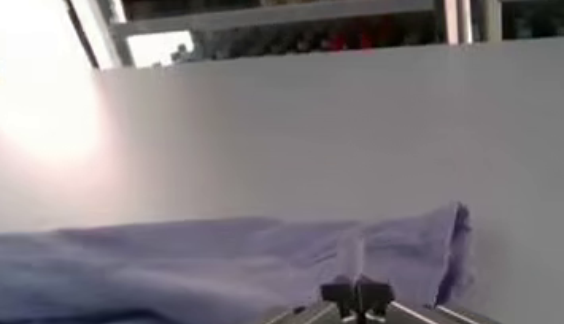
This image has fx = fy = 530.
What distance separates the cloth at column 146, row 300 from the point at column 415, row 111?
Approximately 28.0 cm
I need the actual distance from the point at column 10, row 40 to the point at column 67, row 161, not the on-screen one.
Approximately 253.4 cm
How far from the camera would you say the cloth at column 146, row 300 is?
Approximately 31.2 cm
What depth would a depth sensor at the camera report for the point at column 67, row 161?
Approximately 57.2 cm
